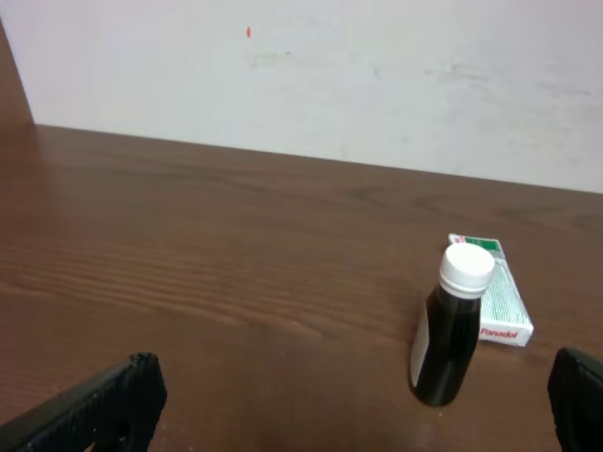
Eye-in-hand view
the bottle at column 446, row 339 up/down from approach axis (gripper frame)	Down 9.8 cm.
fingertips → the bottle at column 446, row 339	16.7 cm.
